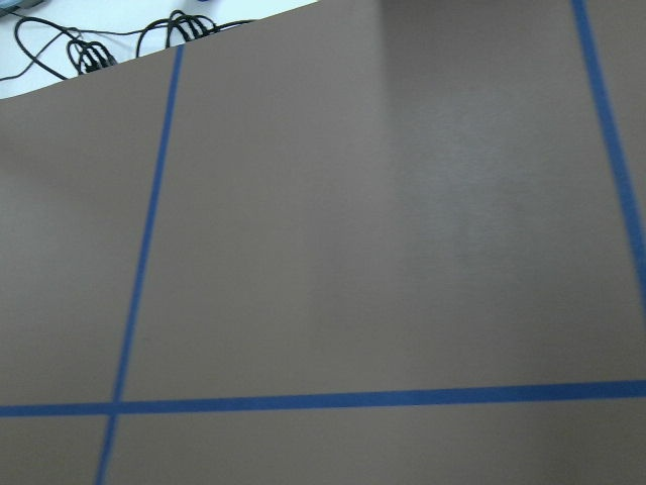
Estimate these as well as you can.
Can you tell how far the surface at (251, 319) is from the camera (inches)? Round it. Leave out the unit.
15
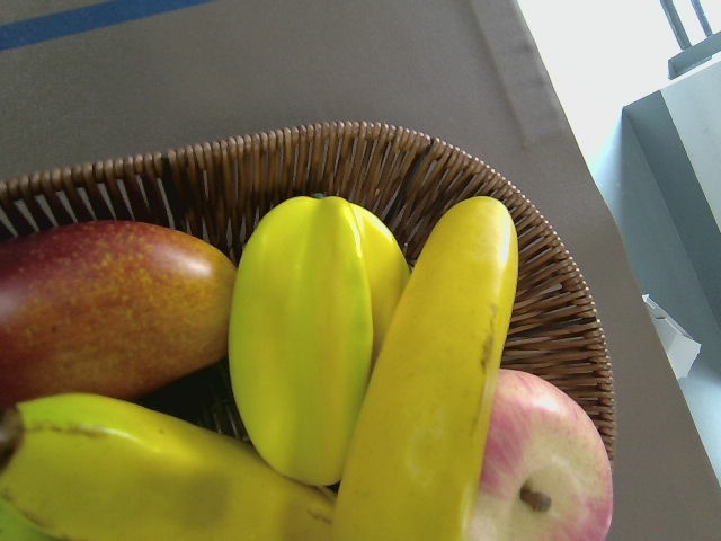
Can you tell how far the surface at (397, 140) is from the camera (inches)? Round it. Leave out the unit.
8
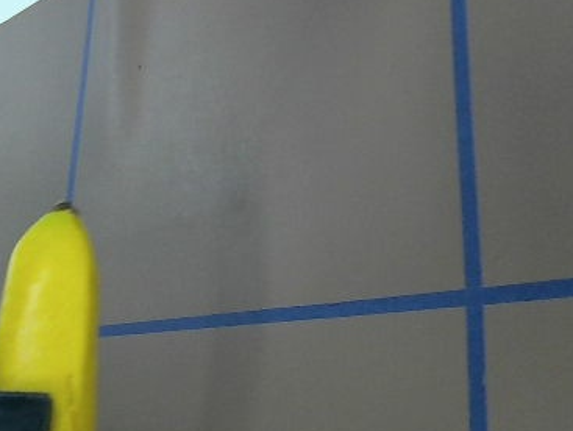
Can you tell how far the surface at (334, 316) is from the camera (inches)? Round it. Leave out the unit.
18
